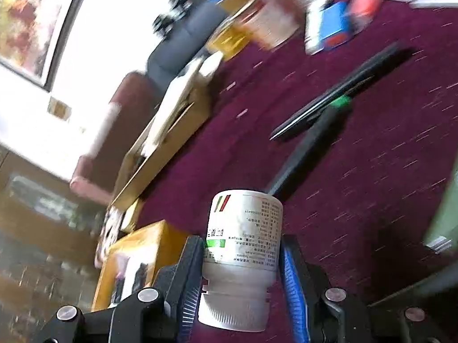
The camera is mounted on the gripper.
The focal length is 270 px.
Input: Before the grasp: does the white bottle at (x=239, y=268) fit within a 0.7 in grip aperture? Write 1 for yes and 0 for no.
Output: 0
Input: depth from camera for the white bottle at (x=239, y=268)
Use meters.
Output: The camera is 0.098 m from the white bottle at (x=239, y=268).
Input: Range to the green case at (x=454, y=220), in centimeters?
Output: That's 9.9 cm.
